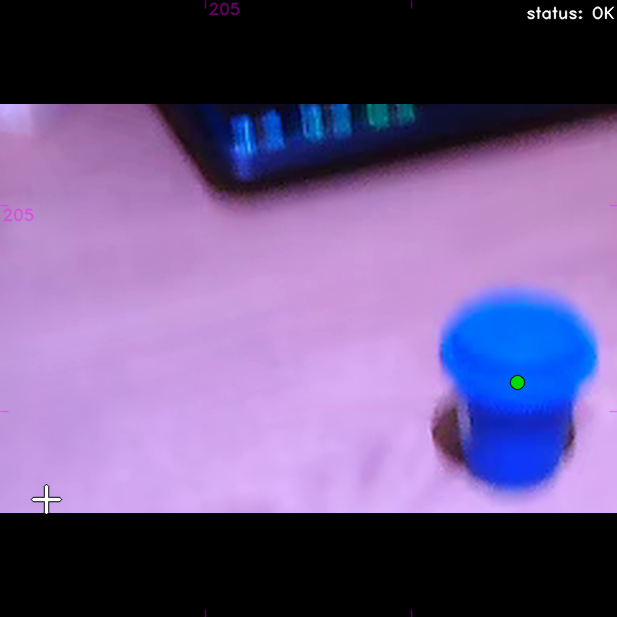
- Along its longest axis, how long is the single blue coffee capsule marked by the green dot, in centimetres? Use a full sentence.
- The maximum extent of the single blue coffee capsule marked by the green dot is roughly 4.8 cm.
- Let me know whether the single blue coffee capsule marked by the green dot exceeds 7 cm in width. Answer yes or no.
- No
